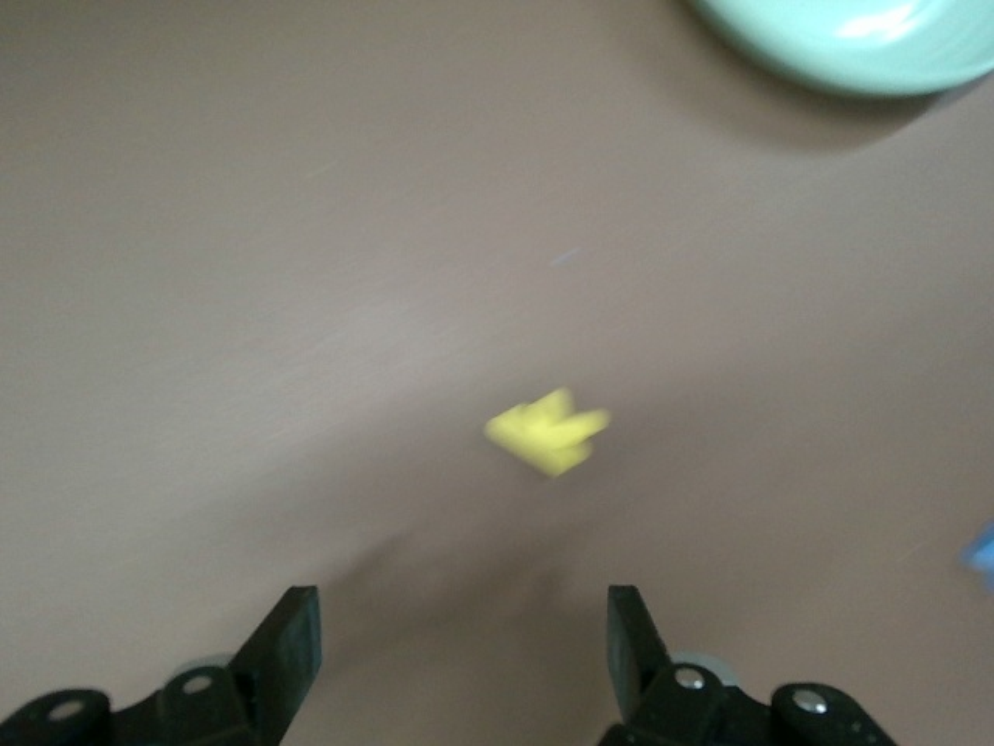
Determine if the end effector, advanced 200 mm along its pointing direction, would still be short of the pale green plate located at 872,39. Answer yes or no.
No.
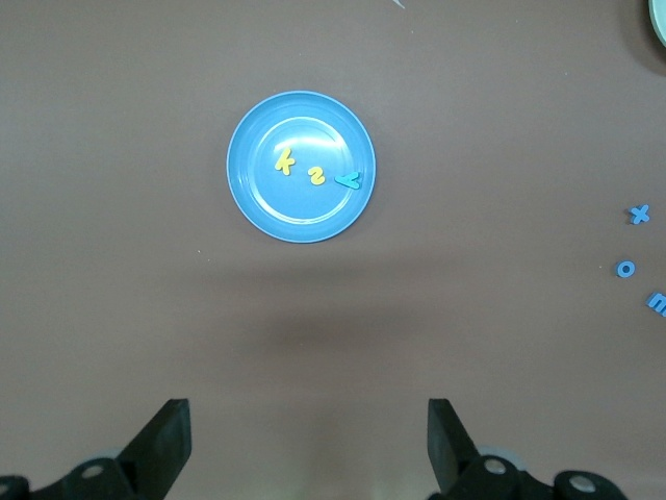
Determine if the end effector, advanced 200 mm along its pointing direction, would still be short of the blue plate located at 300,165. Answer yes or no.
Yes.
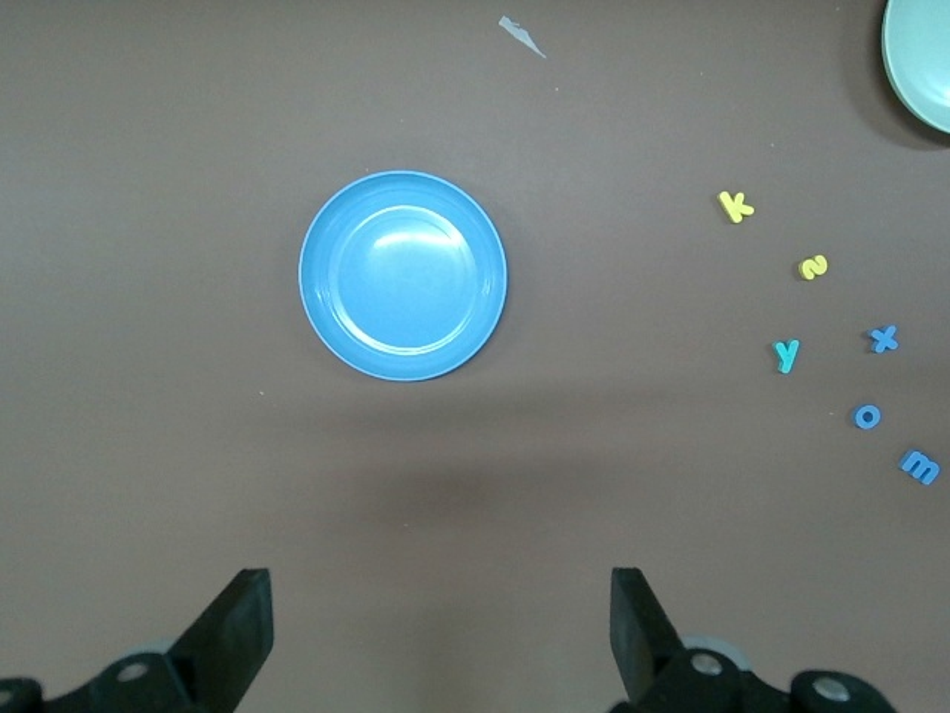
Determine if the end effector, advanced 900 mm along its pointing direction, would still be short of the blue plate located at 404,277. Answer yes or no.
No.
